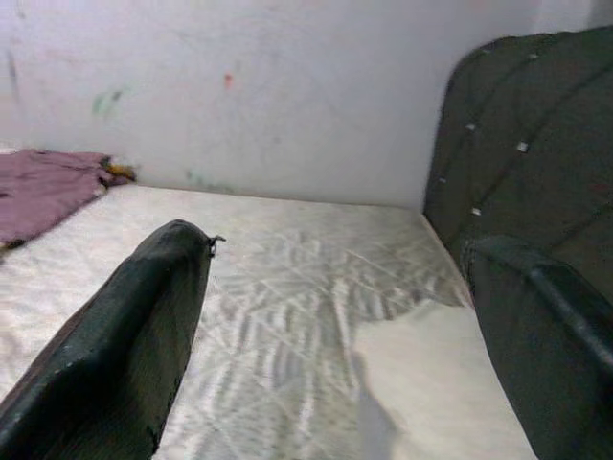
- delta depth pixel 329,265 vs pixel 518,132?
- about 20.7 centimeters
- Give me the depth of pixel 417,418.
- about 40.5 centimeters
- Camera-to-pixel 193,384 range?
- about 59.7 centimeters
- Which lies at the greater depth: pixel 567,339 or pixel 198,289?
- pixel 198,289
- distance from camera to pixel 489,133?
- about 85.0 centimeters
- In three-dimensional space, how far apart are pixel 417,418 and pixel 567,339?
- about 39.2 centimeters
